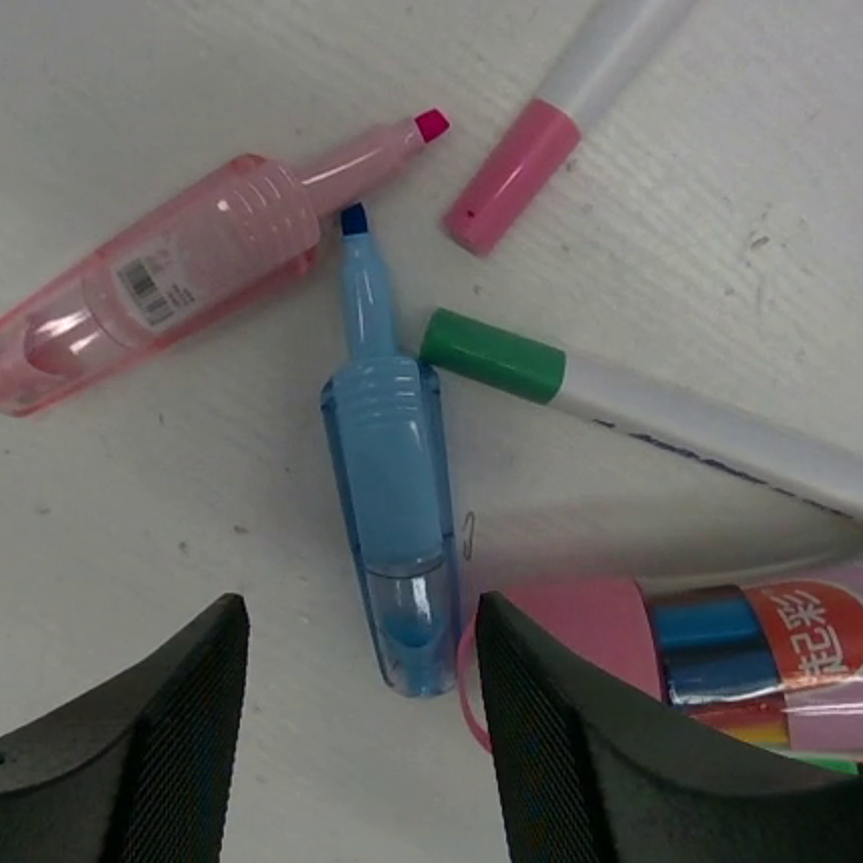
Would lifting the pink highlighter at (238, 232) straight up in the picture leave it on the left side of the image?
yes
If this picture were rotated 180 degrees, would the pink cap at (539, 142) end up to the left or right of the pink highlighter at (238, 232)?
left
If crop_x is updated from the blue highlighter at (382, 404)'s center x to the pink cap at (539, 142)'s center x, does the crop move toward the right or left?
right
